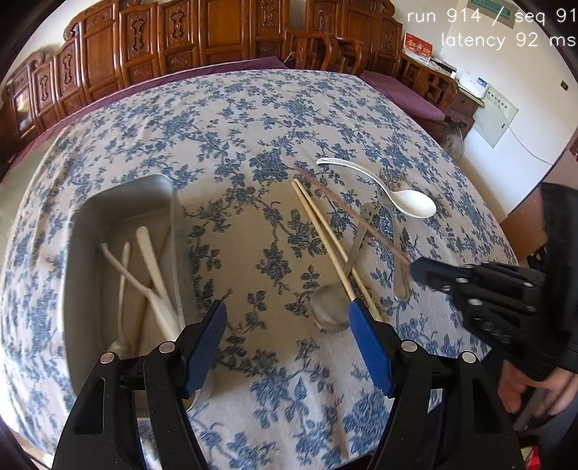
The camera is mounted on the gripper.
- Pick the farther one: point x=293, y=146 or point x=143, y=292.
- Point x=293, y=146
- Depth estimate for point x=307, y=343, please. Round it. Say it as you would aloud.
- Seven inches
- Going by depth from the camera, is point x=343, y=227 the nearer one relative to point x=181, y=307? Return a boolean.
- False
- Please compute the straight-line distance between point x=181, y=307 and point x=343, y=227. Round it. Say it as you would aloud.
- Seven inches
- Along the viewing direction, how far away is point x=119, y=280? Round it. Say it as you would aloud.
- Seven inches
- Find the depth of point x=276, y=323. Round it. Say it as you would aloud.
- Seven inches
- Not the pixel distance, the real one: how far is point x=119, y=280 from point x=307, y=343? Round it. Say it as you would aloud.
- Eight inches
